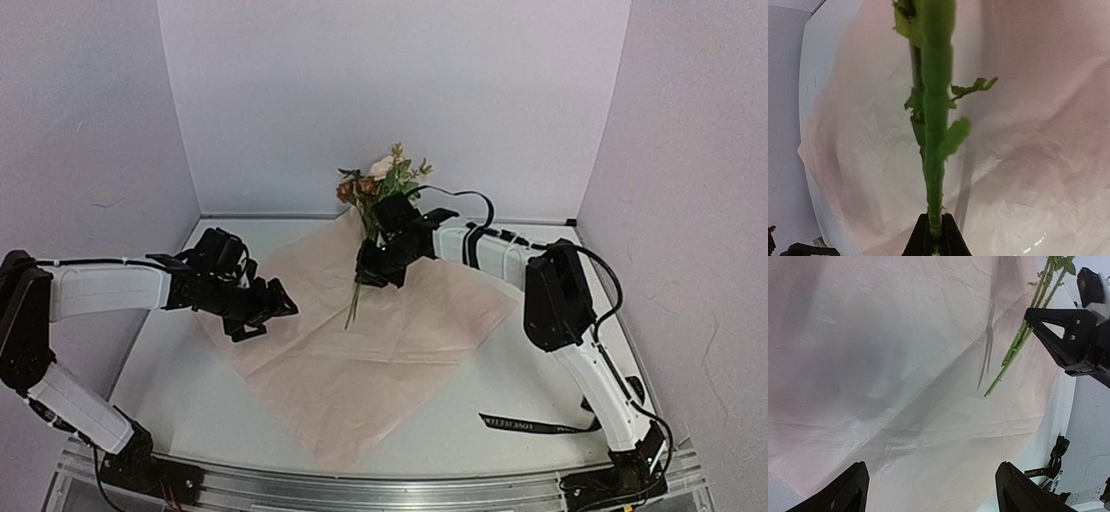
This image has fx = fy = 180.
the stems at (1019, 344) lateral offset from jaws - 10 centimetres to the right
Own-frame vertical gripper shift toward the paper at (901, 362) - up
the stems at (1019, 344) distance from viewpoint - 20 centimetres
end effector to the paper at (901, 362) axial - 10 centimetres
